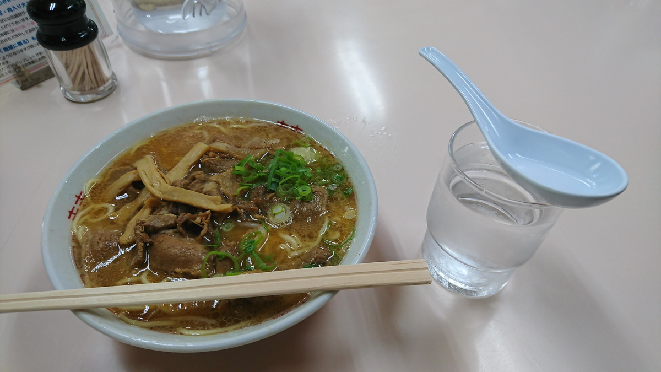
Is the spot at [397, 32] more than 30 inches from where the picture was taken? no
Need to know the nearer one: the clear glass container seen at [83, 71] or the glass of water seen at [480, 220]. The glass of water is closest.
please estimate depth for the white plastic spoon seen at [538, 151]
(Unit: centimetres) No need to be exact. About 24 centimetres from the camera.
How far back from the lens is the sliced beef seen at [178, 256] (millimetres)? Close to 258 millimetres.
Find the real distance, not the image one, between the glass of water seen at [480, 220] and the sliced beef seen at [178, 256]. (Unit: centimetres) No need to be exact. Approximately 17 centimetres.
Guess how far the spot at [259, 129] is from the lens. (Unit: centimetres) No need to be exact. Looks like 34 centimetres.
